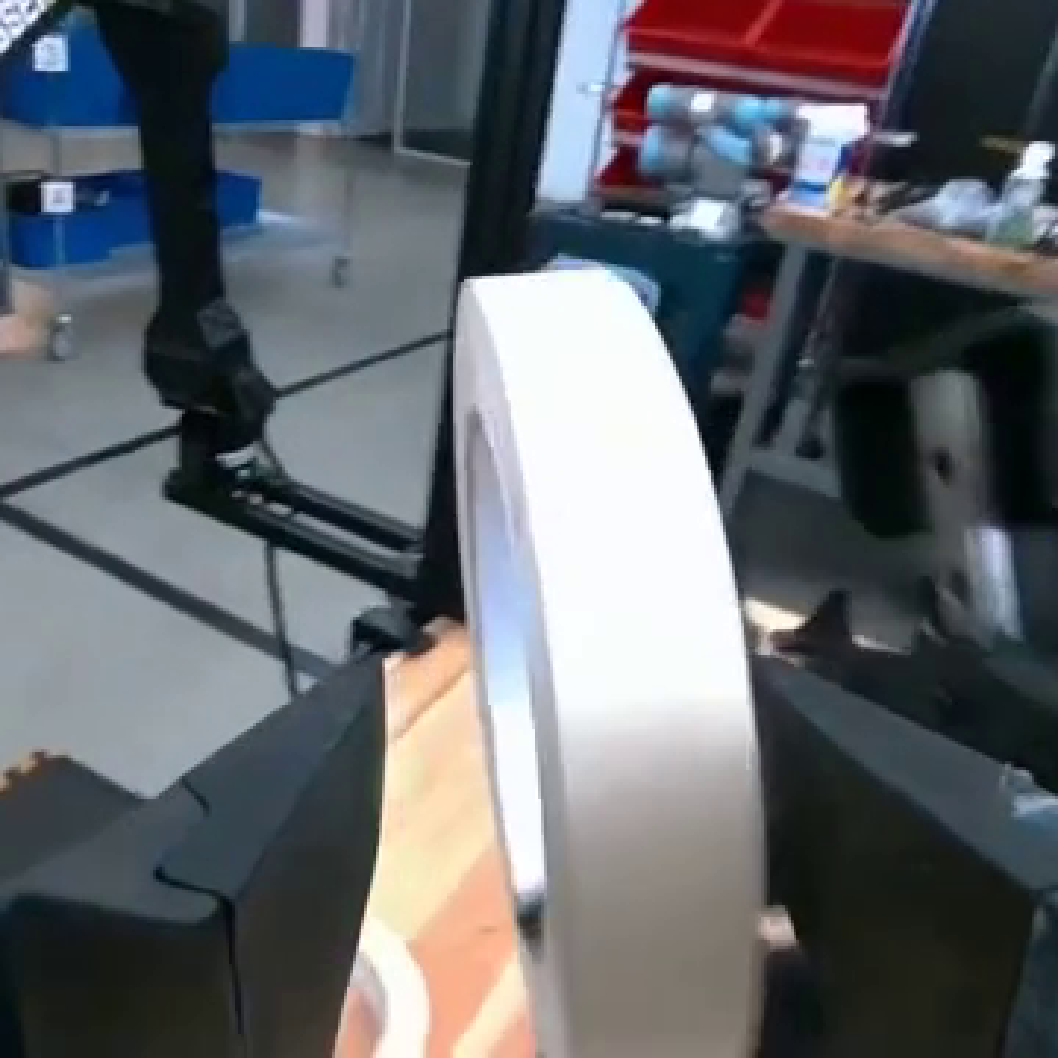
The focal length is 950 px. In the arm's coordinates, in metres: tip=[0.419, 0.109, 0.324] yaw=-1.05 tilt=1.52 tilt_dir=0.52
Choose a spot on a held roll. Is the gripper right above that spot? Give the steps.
Held roll: pixel (609, 630)
Where the gripper would land: (559, 695)
Offset right in the image ≈ 0.000 m
Offset up in the image ≈ -0.018 m, ignoring height (the point only appears above the landing spot because of the viewpoint)
Image right, in the arm's axes = (cos(yaw), sin(yaw)) = (cos(-1.05), sin(-1.05)) = (0.498, -0.867)
Image up, in the arm's axes = (-sin(yaw), cos(yaw)) = (0.867, 0.498)
Move = offset right · image right + offset up · image up = 0.000 · (0.498, -0.867) + (-0.018) · (0.867, 0.498) = (-0.016, -0.009) m
Goal = tip + move = (0.419, 0.109) + (-0.016, -0.009) = (0.403, 0.100) m
Length of the move = √((-0.016)² + (-0.009)²) = 0.018 m
Lined up (within 0.02 m)? 0.018 < 0.02, so yes
